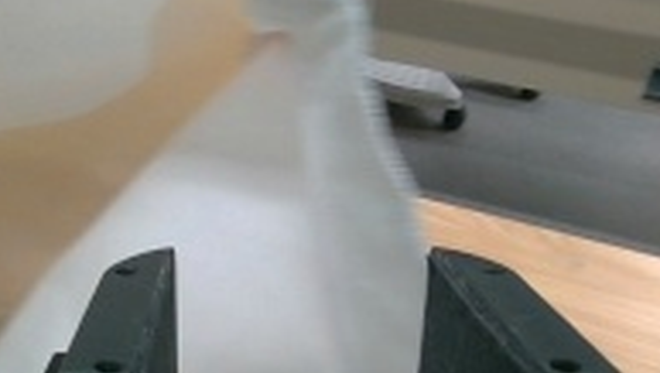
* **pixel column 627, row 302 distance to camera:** 0.42 m
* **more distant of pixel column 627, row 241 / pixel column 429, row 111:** Pixel column 429, row 111
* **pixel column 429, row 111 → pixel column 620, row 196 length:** 0.53 m
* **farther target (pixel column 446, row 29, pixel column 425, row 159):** Pixel column 425, row 159
